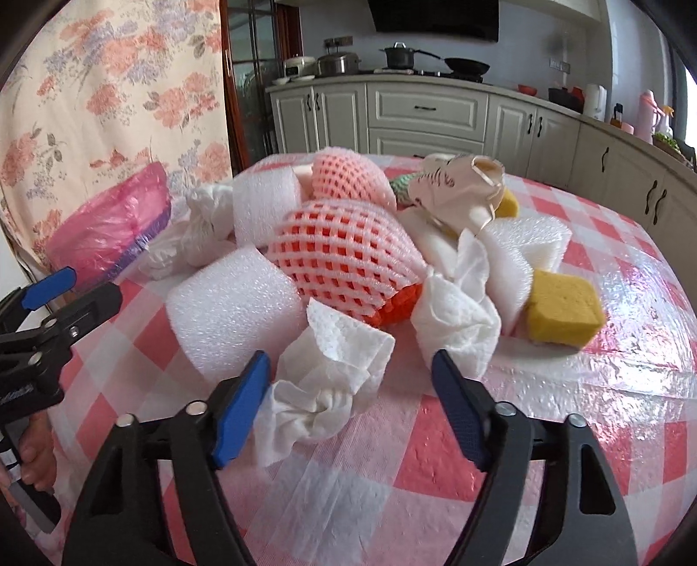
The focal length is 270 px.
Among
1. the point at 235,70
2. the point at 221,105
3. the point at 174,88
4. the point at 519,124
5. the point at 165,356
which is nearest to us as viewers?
the point at 165,356

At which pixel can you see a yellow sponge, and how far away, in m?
(562,318), 0.131 m

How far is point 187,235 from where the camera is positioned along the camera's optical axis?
0.699ft

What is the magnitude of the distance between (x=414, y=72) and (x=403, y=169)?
1.464 meters

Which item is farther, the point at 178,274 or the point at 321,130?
the point at 321,130

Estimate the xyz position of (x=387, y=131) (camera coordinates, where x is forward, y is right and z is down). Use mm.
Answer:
(1474, 235, -979)

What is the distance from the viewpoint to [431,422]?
12.7 cm

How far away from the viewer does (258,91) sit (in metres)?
1.658

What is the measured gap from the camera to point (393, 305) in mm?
137

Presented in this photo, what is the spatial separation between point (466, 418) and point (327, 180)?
0.203 metres

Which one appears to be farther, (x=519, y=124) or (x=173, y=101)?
(x=519, y=124)

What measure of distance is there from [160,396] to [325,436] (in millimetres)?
125

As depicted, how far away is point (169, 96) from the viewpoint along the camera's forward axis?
0.420 metres

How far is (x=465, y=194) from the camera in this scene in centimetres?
16.1

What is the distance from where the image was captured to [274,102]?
157.9cm

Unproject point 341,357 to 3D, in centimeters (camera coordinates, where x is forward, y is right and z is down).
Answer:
(10.6, -0.4, 2.8)

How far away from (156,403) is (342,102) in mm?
1823

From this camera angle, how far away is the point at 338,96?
141.5 cm
